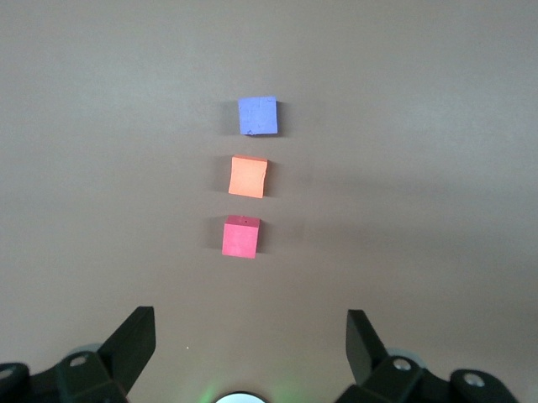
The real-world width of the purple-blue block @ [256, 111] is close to 6 cm.
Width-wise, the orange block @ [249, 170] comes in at 6 cm.
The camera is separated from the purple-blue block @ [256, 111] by 53 cm.
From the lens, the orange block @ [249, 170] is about 55 cm away.
